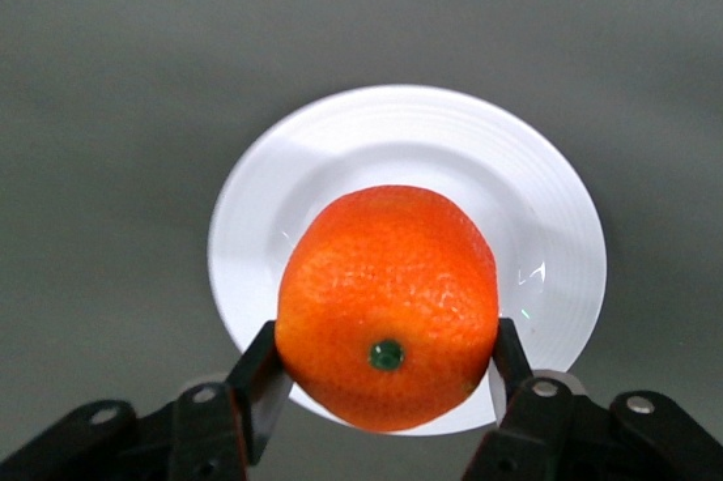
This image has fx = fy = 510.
Does the orange measure wider than 3.4 inches across? No.
The plate or the orange, farther from camera? Ranking the plate and the orange by depth, the farther comes out as the plate.
The plate seen at <446, 141> to the orange seen at <387, 316>, how far, in inches? From the plate seen at <446, 141> to the orange seen at <387, 316> it is 5.9 inches.
